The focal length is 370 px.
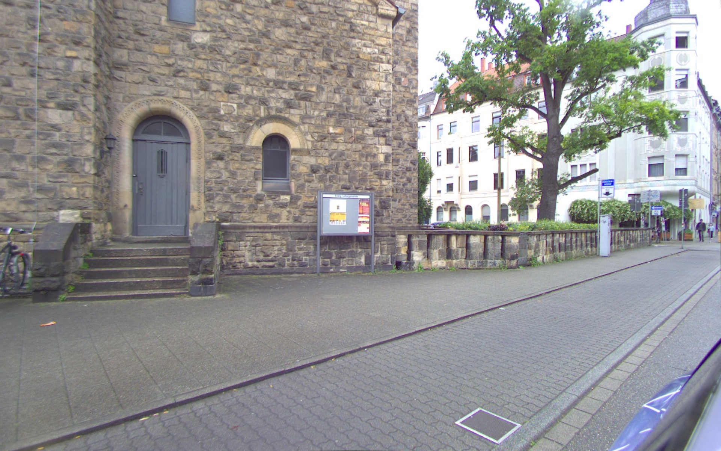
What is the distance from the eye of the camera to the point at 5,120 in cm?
671

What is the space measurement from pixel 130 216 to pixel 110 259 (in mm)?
1894

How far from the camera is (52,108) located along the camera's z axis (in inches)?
273

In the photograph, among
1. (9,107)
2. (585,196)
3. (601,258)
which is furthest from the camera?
(585,196)

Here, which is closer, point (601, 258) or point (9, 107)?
point (9, 107)

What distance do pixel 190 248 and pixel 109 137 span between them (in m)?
3.09

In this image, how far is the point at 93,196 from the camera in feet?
23.5

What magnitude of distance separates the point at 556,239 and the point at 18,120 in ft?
49.0

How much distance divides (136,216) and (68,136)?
2.12m

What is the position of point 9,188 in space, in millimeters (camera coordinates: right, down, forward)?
(-6257, -559, 6729)

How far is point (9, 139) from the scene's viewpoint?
671cm

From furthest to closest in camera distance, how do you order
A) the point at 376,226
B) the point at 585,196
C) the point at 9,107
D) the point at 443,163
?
1. the point at 443,163
2. the point at 585,196
3. the point at 376,226
4. the point at 9,107

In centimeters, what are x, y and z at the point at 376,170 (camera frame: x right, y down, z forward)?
(56, -131, 992)

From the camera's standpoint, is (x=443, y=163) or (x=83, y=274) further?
(x=443, y=163)

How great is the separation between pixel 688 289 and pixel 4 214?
13677mm

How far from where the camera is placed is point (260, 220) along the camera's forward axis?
29.7ft

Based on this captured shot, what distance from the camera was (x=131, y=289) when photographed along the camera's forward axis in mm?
6442

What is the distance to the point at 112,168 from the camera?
8.13 m

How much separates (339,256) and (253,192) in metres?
2.62

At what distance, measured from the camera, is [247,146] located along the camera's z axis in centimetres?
891

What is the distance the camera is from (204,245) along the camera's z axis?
21.4 feet

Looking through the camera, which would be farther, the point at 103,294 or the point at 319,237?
the point at 319,237

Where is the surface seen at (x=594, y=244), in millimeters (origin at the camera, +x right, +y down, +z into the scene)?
(10208, 949, 15956)
